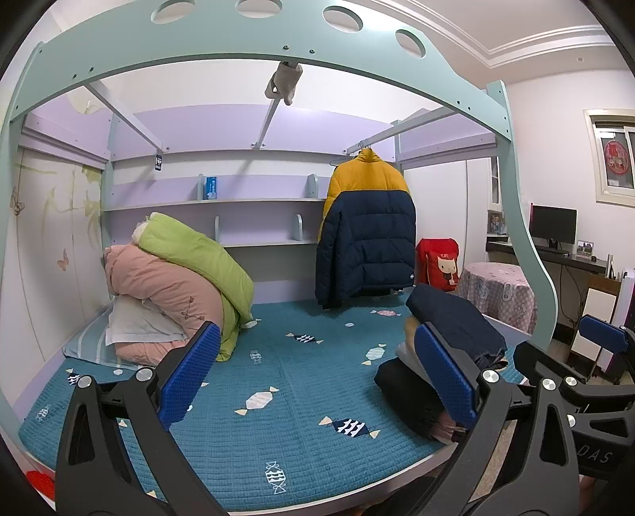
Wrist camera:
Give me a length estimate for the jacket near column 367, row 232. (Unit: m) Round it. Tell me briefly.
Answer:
About 0.8 m, I think.
